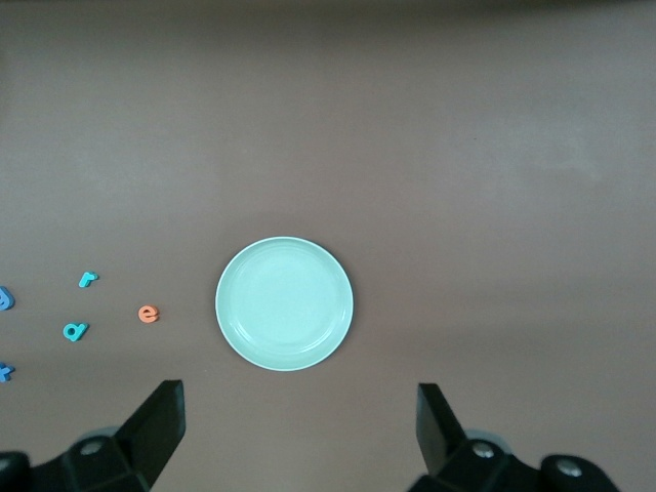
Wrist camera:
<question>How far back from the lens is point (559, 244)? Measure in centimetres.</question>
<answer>59.5 centimeters</answer>
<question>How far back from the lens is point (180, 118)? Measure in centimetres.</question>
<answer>56.9 centimeters</answer>
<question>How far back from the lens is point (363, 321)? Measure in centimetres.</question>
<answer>60.1 centimeters</answer>
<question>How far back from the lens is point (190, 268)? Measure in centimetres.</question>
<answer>59.0 centimeters</answer>
